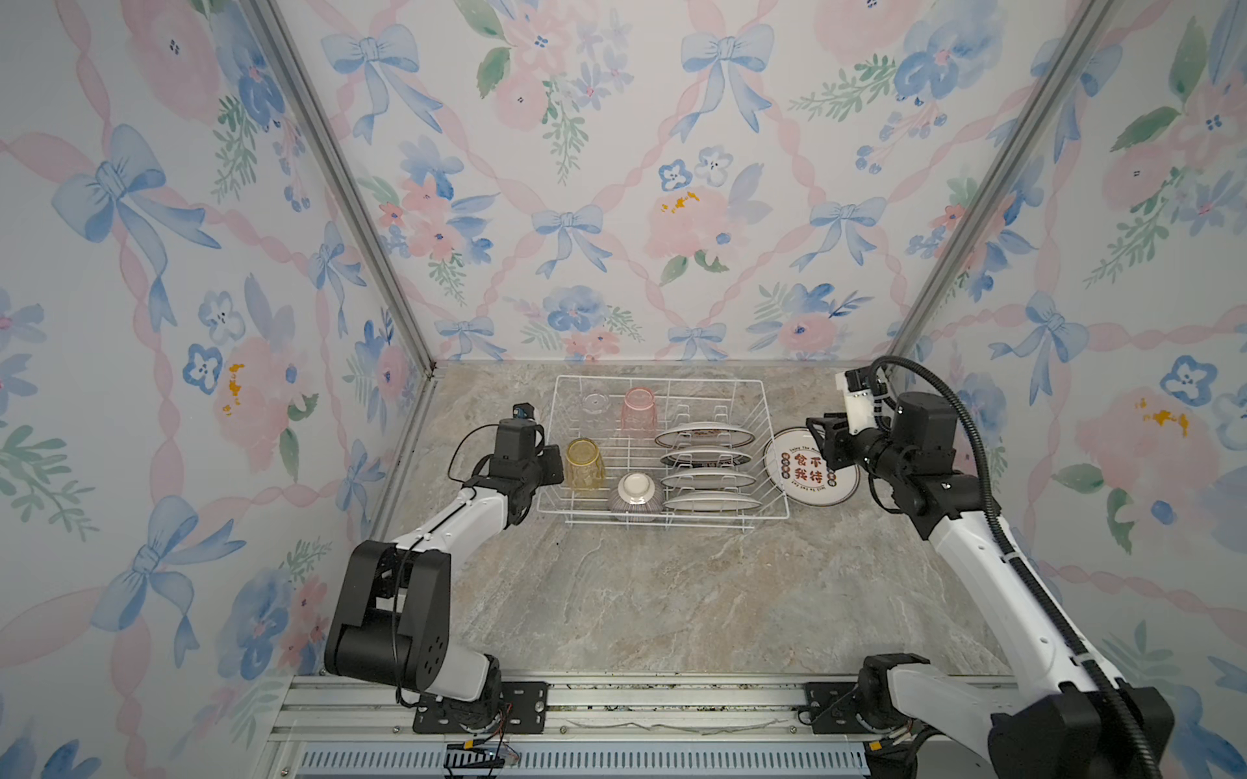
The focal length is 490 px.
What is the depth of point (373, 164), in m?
0.886
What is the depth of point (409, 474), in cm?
103.9
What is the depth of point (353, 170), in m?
0.893
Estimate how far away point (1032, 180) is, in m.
0.834
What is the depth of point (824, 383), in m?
1.200
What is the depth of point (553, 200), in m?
0.945
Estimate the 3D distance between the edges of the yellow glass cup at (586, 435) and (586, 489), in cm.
10.5
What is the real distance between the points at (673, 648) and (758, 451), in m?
0.407
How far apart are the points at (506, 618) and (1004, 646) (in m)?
0.701
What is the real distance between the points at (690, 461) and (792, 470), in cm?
23.1
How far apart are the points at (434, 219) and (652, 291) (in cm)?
47.3
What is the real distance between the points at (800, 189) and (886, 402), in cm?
49.7
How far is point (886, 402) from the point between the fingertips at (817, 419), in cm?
14.7
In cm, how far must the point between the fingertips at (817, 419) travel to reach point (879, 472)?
16.4
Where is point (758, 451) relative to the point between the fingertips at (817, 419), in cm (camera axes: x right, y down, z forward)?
-4.6, 6.7, 19.0
